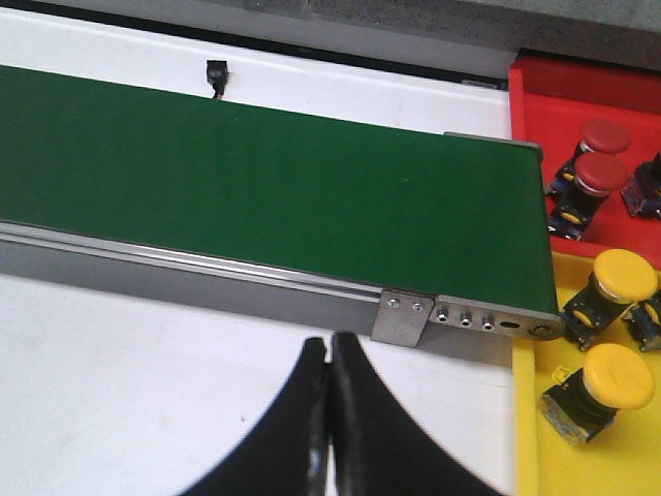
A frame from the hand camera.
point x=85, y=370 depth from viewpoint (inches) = 14
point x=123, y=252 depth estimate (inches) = 13
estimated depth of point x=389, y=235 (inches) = 13
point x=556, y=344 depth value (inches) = 15
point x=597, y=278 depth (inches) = 13
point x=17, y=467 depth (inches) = 12
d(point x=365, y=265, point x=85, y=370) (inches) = 8
